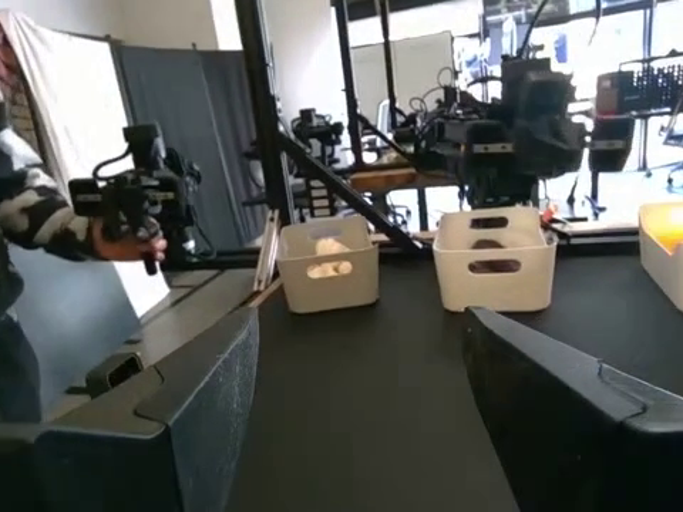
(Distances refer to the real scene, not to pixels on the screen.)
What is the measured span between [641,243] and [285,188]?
0.534 meters

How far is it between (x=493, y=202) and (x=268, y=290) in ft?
1.224

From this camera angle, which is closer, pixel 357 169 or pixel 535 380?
pixel 535 380

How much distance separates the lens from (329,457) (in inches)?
14.08

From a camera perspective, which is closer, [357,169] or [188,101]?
[357,169]

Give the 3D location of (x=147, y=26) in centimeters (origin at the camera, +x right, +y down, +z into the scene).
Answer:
(-146.3, -172.9, 341.6)

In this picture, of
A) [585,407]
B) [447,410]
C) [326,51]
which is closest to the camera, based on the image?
[585,407]

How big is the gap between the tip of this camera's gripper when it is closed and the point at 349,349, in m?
0.418

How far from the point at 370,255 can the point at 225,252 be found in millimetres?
424

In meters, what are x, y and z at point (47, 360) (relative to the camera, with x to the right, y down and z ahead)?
(-1.399, 0.497, 2.151)

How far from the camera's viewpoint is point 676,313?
1.639 feet

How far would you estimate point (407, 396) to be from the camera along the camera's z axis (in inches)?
16.62

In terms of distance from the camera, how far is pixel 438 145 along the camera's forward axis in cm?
86.3

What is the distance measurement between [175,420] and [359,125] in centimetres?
221.4

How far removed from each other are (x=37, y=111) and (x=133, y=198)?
2536 mm

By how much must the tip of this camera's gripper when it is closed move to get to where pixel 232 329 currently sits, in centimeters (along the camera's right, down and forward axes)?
(-2.9, -0.4, -1.9)

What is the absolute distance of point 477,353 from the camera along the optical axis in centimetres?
9.8

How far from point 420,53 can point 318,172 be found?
3400 mm

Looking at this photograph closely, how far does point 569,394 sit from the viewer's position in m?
0.068

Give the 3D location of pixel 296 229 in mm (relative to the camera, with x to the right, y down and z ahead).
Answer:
(-76, -44, 773)

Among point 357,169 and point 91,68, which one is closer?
point 357,169

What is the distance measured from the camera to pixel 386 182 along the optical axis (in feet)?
5.959

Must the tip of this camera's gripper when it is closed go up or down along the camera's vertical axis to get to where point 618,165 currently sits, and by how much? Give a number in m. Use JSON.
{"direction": "up", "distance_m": 0.122}

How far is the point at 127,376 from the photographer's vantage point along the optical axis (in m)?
0.446

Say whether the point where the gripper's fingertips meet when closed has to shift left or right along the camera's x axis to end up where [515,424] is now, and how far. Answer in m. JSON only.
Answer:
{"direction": "right", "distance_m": 0.024}

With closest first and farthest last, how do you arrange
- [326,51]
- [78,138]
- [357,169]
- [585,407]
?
[585,407] < [357,169] < [78,138] < [326,51]

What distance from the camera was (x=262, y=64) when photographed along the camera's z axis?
0.742m
